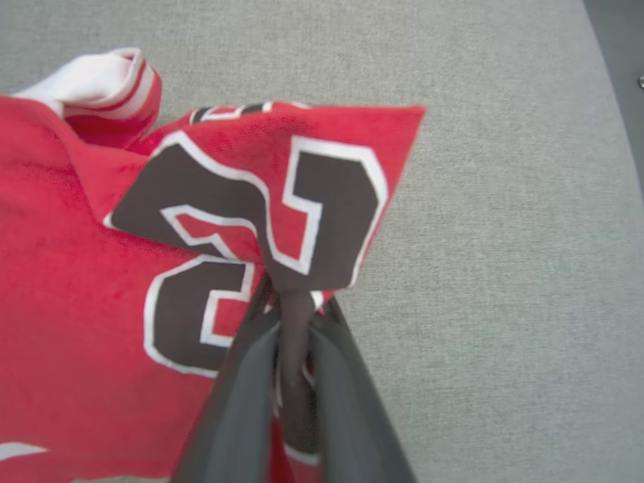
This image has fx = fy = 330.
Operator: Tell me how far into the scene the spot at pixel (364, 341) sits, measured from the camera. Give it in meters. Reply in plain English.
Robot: The spot at pixel (364, 341) lies at roughly 0.167 m from the camera.
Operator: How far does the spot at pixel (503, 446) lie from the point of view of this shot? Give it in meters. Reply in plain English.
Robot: The spot at pixel (503, 446) sits 0.176 m from the camera.
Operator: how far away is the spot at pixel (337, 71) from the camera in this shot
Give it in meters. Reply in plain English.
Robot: The estimated depth of the spot at pixel (337, 71) from the camera is 0.190 m.
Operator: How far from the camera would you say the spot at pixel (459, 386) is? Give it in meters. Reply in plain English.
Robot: The range from the camera to the spot at pixel (459, 386) is 0.176 m.
